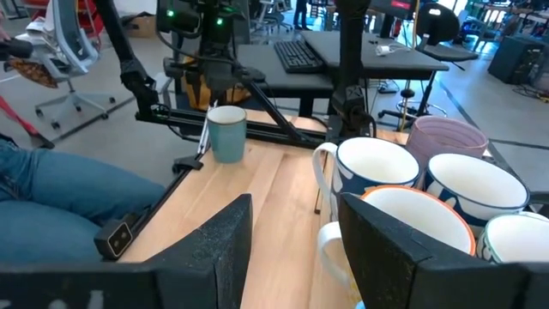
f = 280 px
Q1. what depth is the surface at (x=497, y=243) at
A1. 20.6 cm

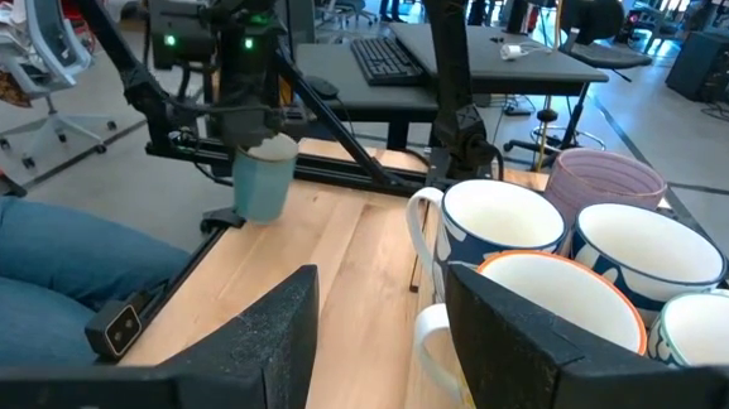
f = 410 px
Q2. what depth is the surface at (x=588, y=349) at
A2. 6.3 cm

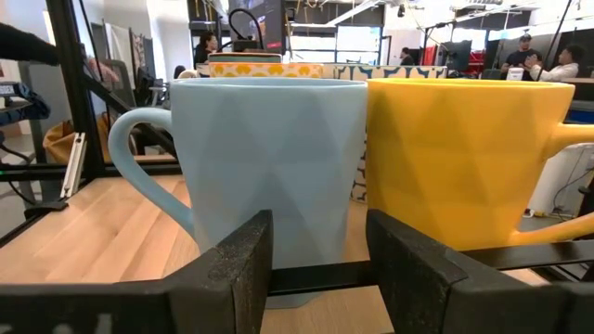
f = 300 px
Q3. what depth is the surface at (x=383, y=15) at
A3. 572.0 cm

